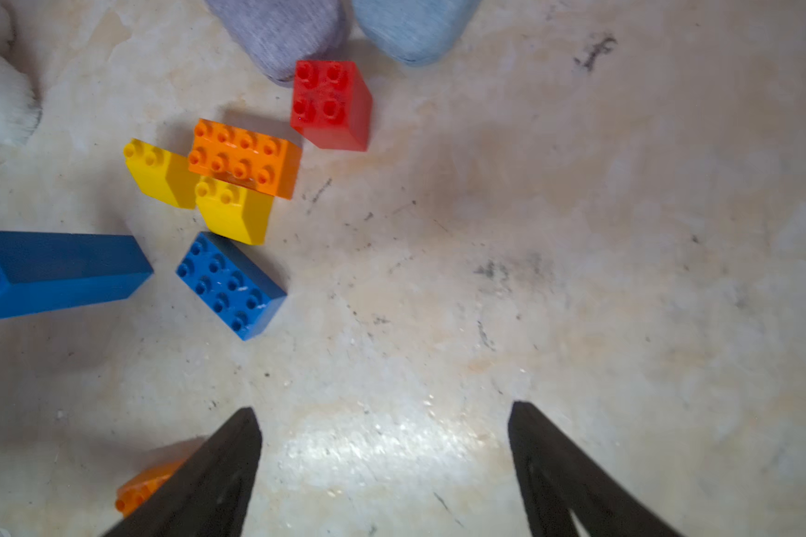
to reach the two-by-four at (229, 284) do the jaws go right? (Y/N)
N
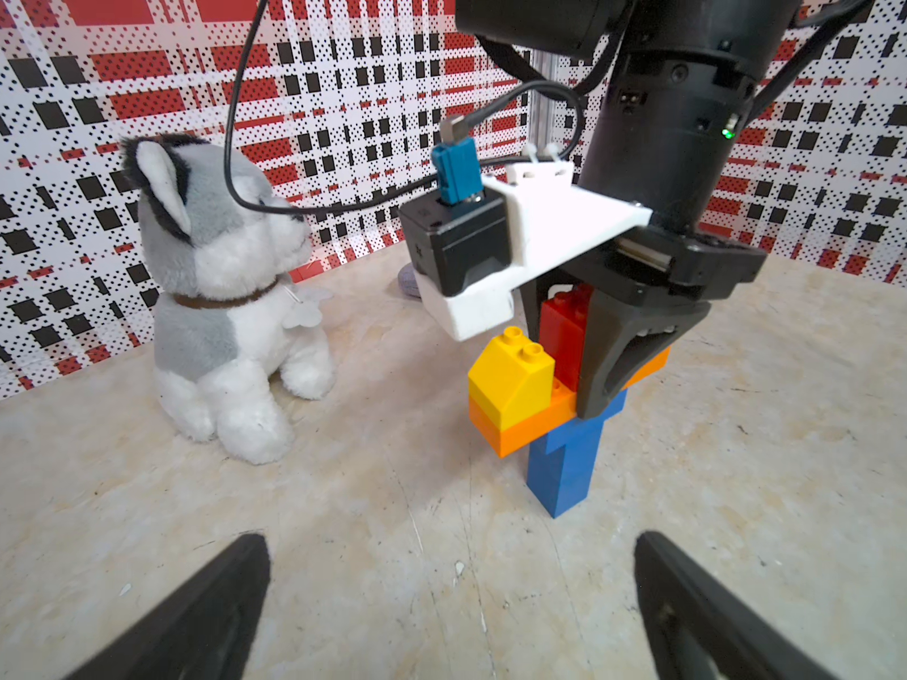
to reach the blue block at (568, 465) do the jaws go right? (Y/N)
Y
